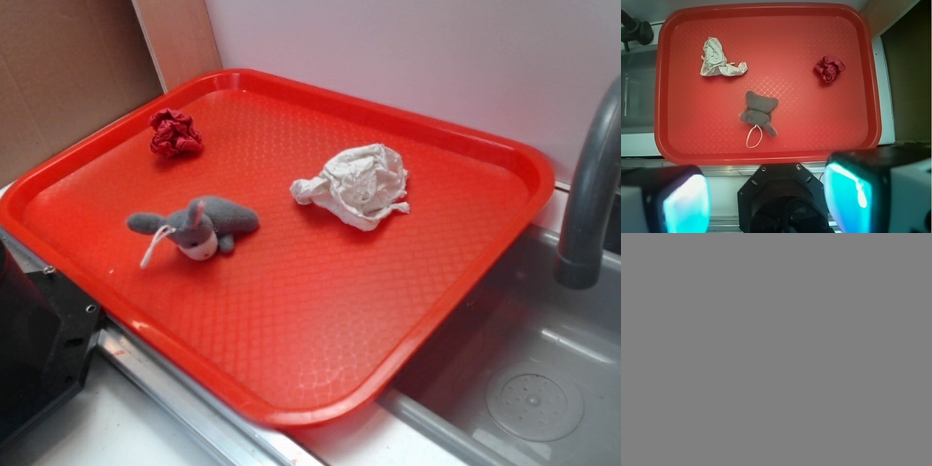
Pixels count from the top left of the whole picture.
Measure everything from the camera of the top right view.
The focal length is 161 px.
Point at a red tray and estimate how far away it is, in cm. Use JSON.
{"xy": [767, 150], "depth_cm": 28.7}
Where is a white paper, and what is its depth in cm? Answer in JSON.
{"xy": [719, 60], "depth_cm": 25.4}
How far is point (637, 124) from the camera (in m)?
0.30
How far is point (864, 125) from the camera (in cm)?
29.4
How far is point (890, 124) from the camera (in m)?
0.30
